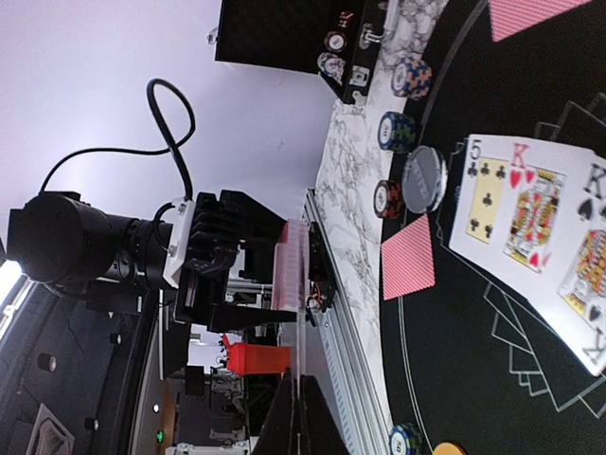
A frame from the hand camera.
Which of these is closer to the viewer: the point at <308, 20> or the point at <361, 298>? the point at <361, 298>
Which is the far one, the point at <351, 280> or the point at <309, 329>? the point at <309, 329>
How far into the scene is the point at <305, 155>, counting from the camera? approximately 72.4 centimeters
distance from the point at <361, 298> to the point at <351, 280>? approximately 4.1 centimeters
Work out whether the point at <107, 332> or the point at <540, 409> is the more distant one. the point at <107, 332>
